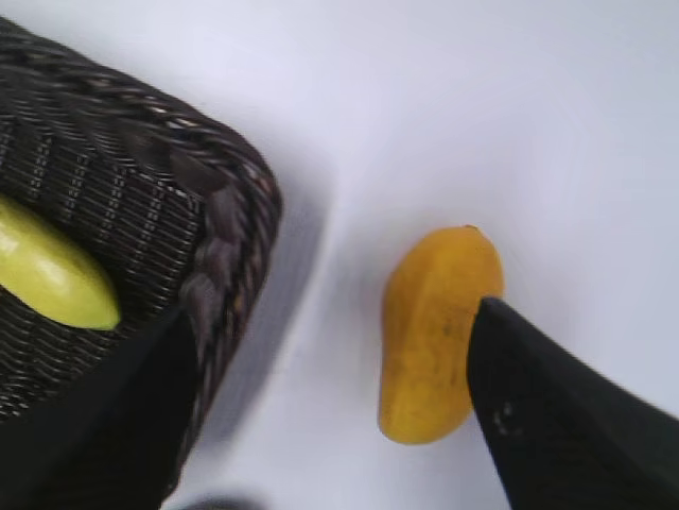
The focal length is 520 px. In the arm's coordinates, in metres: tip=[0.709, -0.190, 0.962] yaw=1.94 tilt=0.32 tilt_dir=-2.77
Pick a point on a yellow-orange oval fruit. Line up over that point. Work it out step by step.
Yellow-orange oval fruit: pixel (435, 291)
Where the gripper would land: (331, 251)
Gap right in the image ≈ 0.047 m
Gap up in the image ≈ -0.012 m
Image right, in the arm's axes = (cos(yaw), sin(yaw)) = (cos(1.94), sin(1.94)) = (-0.361, 0.933)
Image up, in the arm's axes = (-sin(yaw), cos(yaw)) = (-0.933, -0.361)
Move = gap right × image right + gap up × image up = 0.047 × (-0.361, 0.933) + (-0.012) × (-0.933, -0.361) = (-0.006, 0.048) m
New position = tip + move = (0.709, -0.190) + (-0.006, 0.048) = (0.703, -0.142) m
Length of the move = √((-0.006)² + 0.048²) = 0.048 m
Lined up to begin with (within 0.02 m)? 0.048 ≥ 0.02, so no
